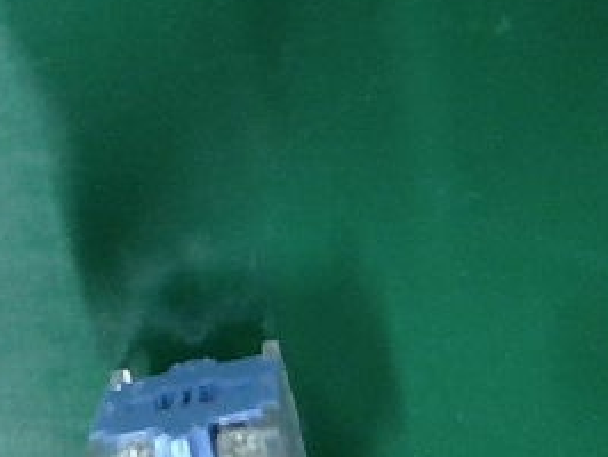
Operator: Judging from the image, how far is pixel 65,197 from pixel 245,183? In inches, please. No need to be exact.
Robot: 1 inch
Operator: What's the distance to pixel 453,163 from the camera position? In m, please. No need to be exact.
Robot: 0.17 metres
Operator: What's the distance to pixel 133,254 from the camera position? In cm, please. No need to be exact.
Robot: 17 centimetres
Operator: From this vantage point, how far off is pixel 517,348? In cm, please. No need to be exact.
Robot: 18 centimetres
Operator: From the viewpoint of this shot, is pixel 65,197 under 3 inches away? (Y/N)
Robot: N
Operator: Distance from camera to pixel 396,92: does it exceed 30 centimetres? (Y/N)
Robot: N
